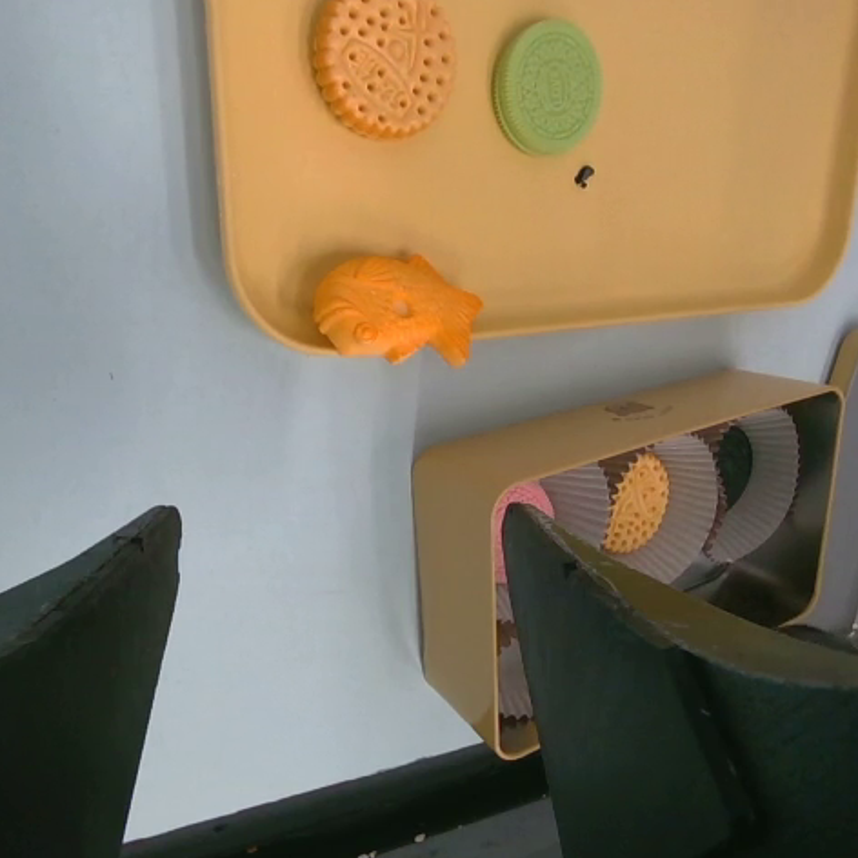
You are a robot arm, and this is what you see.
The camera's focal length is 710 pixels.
To switch this shot from landscape to portrait, suppose you rotate it a quarter turn to the right, clockwise. Would the orange cookie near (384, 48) then sit above or below the paper cup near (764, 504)? Answer: above
For the paper cup to be kept by the crop, which half of the frame should be trimmed off, right or left? Answer: left
Measuring distance in pixels from the image's bottom edge, which of the orange cookie or the paper cup is closer? Answer: the paper cup
Which is nearer to bumping into the bottom border of the picture: the orange fish-shaped snack or the paper cup? Answer: the paper cup
